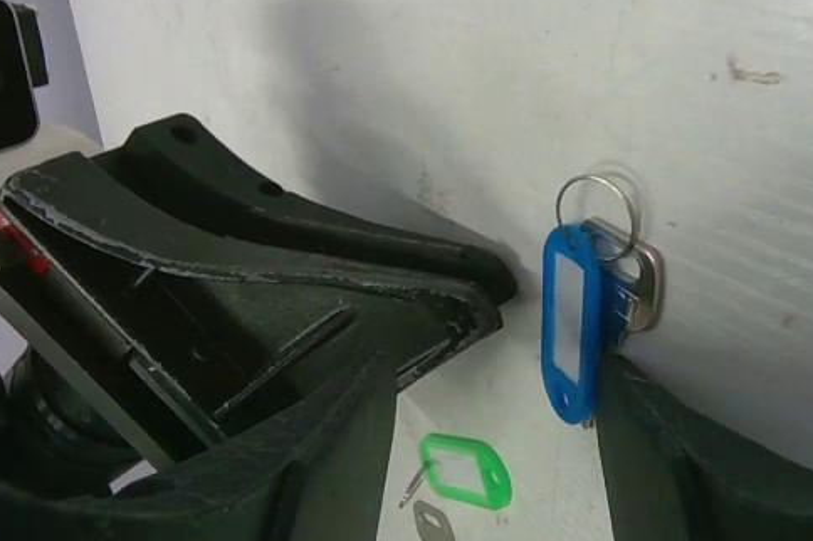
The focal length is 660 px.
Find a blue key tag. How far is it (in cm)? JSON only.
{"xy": [571, 301], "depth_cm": 14.6}
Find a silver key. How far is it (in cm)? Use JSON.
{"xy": [434, 528], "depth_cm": 24.8}
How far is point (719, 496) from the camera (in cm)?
7.0
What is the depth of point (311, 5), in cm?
21.2
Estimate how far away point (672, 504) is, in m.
0.083
